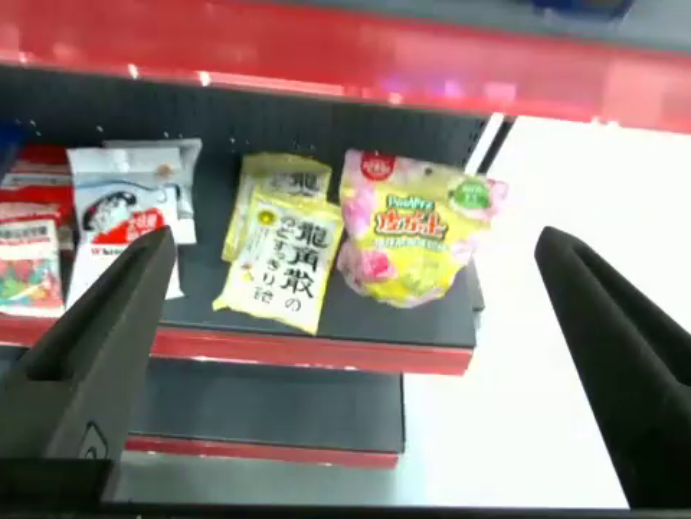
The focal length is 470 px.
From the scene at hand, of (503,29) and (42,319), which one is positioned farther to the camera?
(42,319)

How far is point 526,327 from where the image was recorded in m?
1.18

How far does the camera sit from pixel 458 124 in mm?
705

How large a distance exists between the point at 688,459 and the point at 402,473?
39.27 inches

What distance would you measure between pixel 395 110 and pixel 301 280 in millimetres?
280

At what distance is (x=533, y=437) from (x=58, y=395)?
1150mm

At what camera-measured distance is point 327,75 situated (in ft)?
0.81

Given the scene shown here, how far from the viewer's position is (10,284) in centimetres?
55.6

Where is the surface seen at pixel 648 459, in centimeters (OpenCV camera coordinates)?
(5.3, 3.5, 8.6)

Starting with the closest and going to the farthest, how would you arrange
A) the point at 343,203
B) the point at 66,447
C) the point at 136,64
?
1. the point at 66,447
2. the point at 136,64
3. the point at 343,203

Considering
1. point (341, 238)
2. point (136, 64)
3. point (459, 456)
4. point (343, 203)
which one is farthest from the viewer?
point (459, 456)

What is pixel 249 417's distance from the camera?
36.38 inches

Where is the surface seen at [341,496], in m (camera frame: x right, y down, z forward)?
(-0.006, 0.474, 0.949)

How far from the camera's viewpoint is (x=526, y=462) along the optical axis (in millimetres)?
1035

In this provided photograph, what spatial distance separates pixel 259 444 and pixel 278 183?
0.52 meters

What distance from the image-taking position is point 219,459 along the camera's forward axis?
0.94 m

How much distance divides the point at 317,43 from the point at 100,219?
18.26 inches

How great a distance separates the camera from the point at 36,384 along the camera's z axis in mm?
73

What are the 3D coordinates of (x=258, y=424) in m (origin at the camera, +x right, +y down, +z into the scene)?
(-0.169, 0.324, 0.922)

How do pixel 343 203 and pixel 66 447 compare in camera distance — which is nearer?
pixel 66 447

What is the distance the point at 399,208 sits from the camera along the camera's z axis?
53.9 centimetres

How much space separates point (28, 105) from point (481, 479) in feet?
3.47

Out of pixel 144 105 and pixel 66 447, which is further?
pixel 144 105
